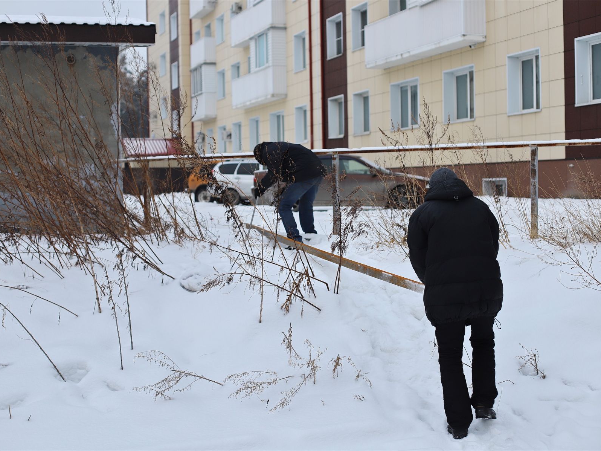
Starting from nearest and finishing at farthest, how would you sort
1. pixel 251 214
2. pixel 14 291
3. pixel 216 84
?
pixel 14 291
pixel 251 214
pixel 216 84

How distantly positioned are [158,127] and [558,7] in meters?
10.5

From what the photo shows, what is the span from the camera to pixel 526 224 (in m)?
6.77

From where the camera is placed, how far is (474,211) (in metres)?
3.46

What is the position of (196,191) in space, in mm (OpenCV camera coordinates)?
(-2957, -963, 17564)

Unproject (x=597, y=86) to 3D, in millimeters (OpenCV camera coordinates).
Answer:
(6477, -3019, 13516)

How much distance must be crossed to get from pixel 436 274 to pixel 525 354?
1.47 m

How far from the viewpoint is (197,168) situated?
203 inches

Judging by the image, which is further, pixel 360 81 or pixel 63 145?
pixel 360 81

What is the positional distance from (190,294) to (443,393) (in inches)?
104

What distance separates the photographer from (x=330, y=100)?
21927 millimetres

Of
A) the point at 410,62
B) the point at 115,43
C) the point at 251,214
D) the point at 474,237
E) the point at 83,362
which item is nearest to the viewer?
the point at 474,237

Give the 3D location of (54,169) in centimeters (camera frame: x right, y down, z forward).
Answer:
(-245, -55, 614)

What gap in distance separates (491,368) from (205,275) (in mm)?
2897

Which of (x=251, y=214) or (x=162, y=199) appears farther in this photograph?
(x=251, y=214)

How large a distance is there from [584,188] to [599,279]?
1485mm

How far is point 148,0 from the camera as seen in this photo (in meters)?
39.0

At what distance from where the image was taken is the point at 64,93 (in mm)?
6227

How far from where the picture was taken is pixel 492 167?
22.6 feet

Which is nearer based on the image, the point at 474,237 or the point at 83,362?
the point at 474,237

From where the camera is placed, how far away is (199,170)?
207 inches

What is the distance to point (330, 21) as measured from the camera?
21.7 metres

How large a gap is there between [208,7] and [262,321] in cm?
2796
